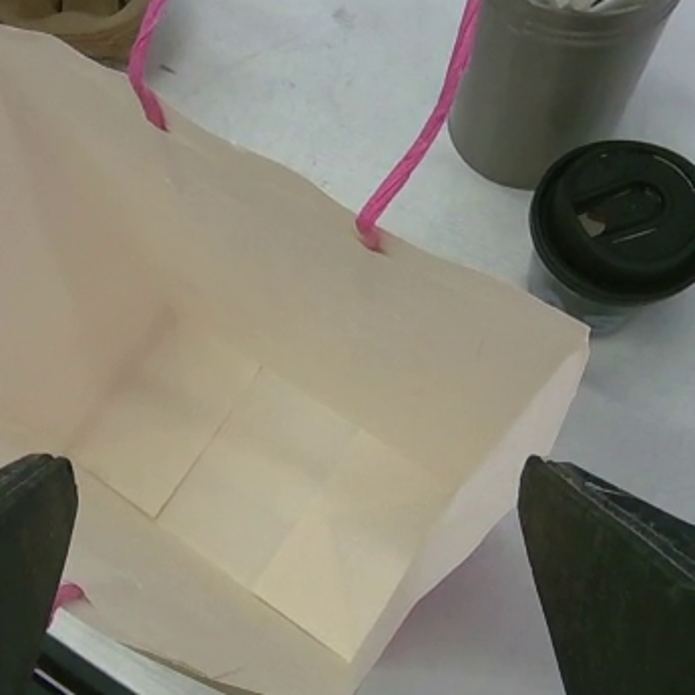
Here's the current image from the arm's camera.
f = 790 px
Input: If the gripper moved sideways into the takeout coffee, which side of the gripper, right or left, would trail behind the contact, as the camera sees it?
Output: left
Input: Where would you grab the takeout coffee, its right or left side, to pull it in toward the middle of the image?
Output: left
